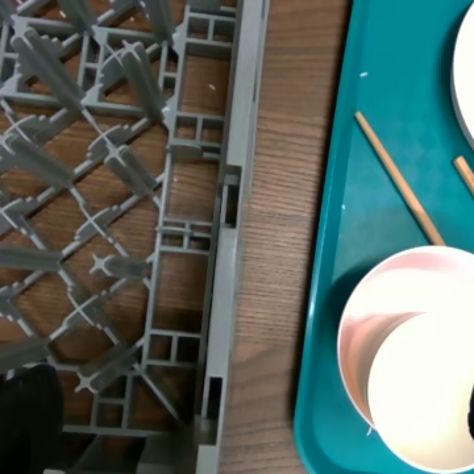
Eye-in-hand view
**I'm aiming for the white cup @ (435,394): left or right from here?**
right

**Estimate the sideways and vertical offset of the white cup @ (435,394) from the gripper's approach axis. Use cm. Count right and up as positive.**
(8.4, -9.1)

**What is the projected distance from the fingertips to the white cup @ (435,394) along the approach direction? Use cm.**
8.6

